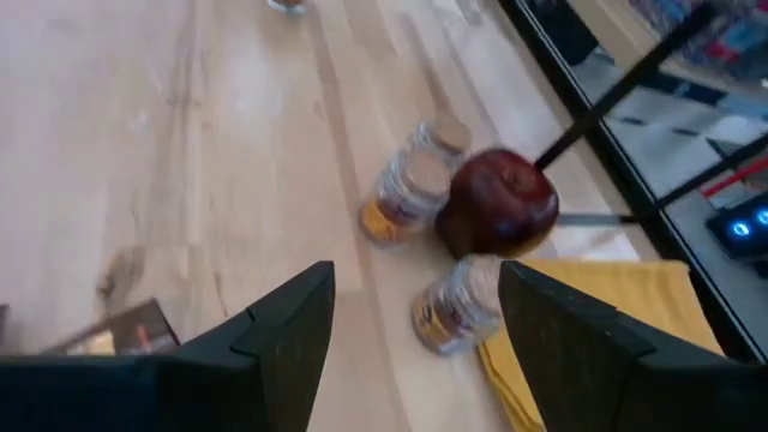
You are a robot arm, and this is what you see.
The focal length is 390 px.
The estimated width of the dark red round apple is 2.9 inches.
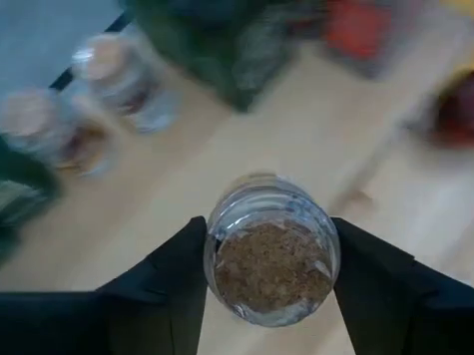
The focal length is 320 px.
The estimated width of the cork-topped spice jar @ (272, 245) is 1.5 inches.
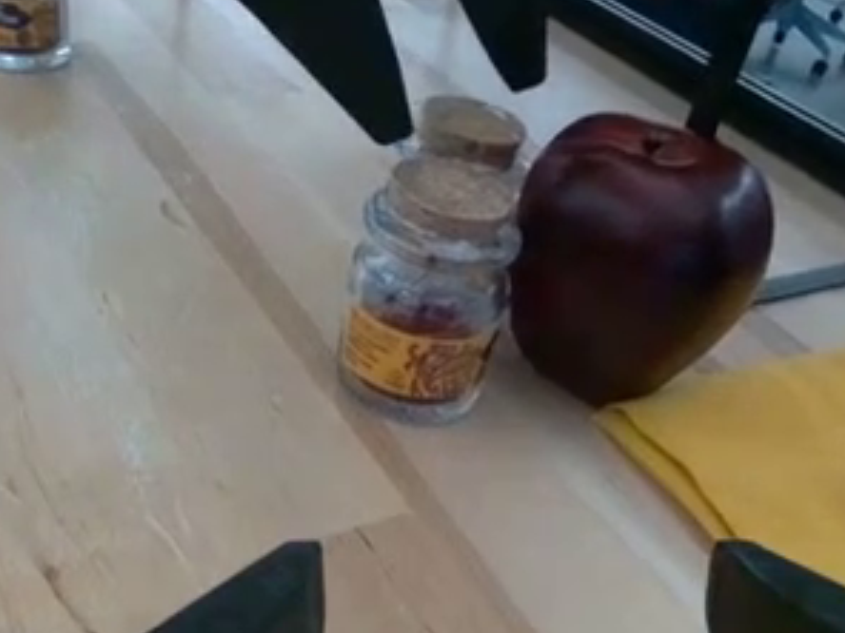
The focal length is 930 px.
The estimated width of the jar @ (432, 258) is 1.5 inches.
